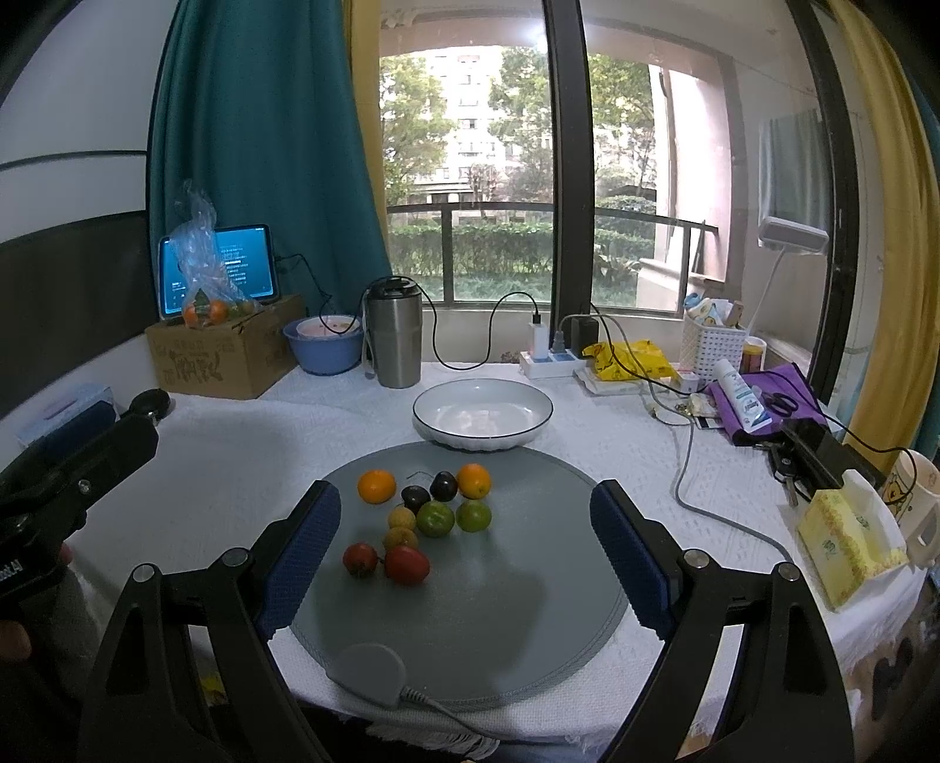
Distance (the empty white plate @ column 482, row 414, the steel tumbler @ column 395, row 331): 18 centimeters
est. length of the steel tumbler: 18 centimeters
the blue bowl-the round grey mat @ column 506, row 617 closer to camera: The round grey mat
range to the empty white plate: 49 centimeters
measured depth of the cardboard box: 49 centimeters
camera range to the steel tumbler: 54 centimeters
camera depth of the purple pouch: 39 centimeters
